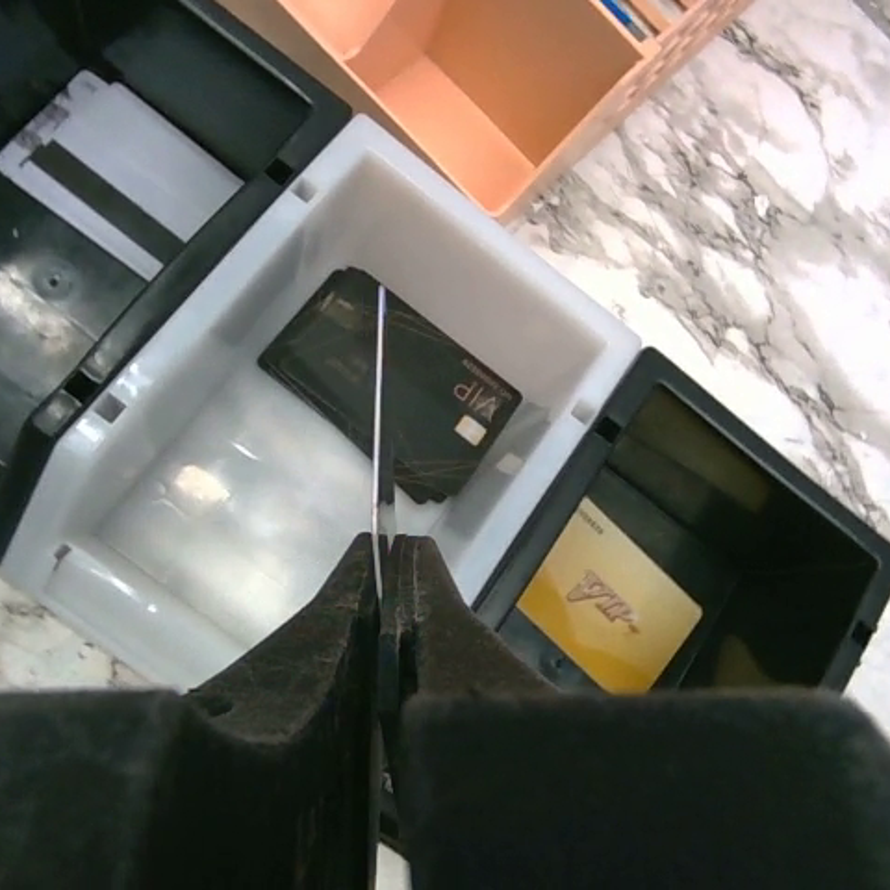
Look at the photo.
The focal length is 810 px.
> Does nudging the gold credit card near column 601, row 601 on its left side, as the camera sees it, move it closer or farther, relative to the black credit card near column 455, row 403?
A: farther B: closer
A
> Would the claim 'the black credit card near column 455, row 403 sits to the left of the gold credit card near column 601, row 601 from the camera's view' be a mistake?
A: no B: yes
A
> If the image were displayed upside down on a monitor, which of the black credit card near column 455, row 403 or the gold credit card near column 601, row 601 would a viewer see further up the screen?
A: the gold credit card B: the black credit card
A
